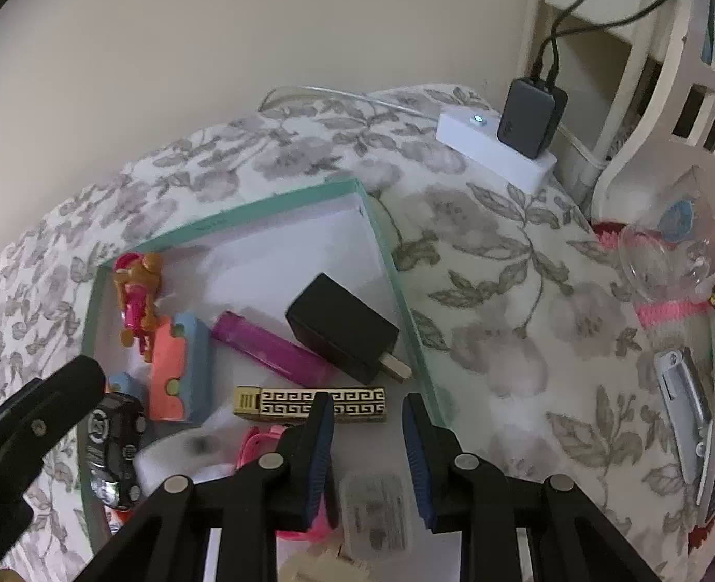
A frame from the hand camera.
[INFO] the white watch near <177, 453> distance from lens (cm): 11.8
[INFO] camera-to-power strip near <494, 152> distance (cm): 25.4
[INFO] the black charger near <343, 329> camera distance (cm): 15.1
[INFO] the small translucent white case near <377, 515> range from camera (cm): 10.4
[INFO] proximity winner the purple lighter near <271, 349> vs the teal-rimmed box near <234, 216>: purple lighter
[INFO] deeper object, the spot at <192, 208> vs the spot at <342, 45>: spot at <342, 45>
